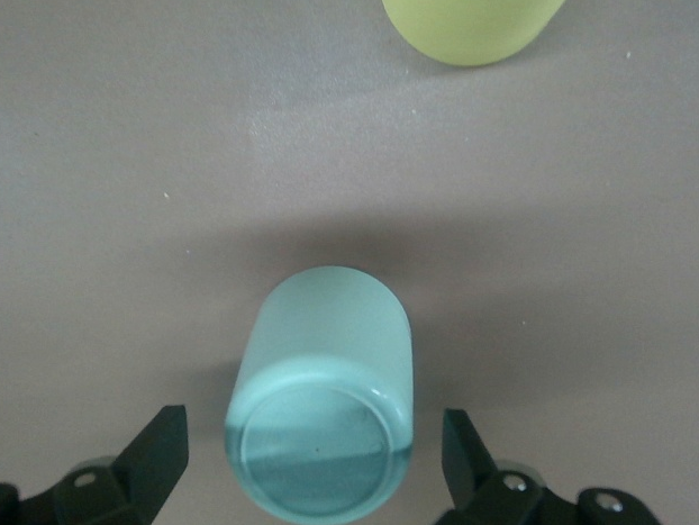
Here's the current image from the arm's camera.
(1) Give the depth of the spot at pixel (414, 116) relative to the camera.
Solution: 18.3 centimetres
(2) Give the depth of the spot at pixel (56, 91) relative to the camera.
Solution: 18.6 centimetres
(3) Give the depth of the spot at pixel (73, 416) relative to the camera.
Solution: 21.8 centimetres
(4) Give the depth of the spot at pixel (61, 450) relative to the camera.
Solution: 22.2 centimetres
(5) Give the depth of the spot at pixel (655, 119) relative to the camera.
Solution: 18.0 centimetres
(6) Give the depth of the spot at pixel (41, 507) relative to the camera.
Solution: 10.3 centimetres
